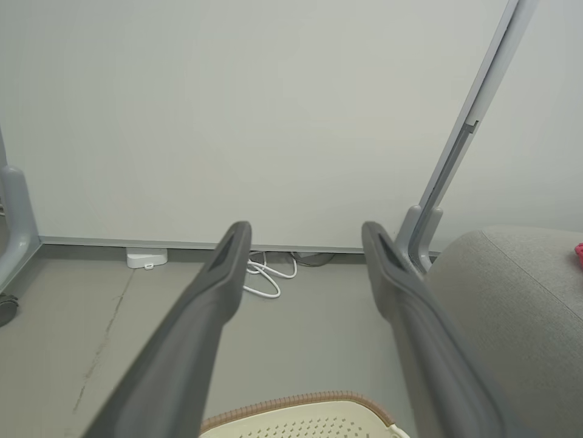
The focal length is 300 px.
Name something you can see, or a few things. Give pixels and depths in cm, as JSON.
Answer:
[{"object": "seat", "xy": [511, 316], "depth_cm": 43.0}]

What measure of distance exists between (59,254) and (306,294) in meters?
0.615

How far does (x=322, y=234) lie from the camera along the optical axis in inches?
32.40

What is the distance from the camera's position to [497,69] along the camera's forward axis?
641 millimetres

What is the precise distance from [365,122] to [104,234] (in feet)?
2.140

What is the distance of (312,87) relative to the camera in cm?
60.5

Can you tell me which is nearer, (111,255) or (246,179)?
(246,179)

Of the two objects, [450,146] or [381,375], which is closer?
[381,375]

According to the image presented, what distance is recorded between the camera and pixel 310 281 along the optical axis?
2.733 ft

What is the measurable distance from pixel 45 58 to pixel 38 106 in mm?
89

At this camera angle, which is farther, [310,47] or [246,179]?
[246,179]

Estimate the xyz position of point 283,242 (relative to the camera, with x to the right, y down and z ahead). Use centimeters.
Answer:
(-2.1, 6.3, 81.2)

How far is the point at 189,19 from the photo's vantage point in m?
0.510

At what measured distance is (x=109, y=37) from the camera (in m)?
0.507

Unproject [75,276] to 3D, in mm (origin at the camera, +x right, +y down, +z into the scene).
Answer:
(-490, 130, 705)

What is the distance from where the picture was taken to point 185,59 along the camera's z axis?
543 mm

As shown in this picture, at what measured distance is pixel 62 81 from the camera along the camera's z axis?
1.741ft

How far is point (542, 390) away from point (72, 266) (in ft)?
3.063
